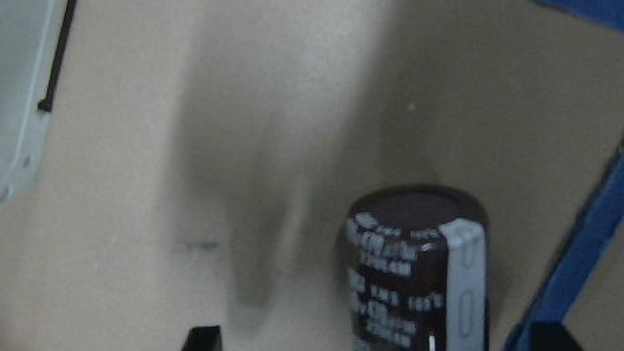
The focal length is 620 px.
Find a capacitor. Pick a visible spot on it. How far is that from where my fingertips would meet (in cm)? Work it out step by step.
Where the fingertips would meet: pixel (372, 349), depth ≈ 16.0 cm
Capacitor: pixel (418, 243), depth ≈ 12.7 cm
Ahead = object depth - fingertip depth = 12.7 - 16.0 = -3.3 cm
Right of the fingertips ≈ 0.7 cm
Down from the fingertips ≈ -3.4 cm
Straight-line distance = sqrt(ahead^2 + right^2 + down^2) = sqrt((-3.3)^2 + 0.7^2 + (-3.4)^2) = 4.8 cm
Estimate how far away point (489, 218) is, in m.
0.15
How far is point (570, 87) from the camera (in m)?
0.14
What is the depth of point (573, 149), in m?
0.14
